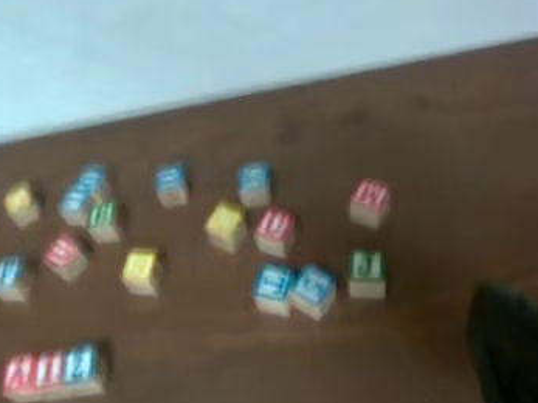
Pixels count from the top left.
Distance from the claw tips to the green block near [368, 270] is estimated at 38.9 centimeters.
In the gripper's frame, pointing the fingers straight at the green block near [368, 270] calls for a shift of 15.0 centimeters to the right and 20.6 centimeters down.
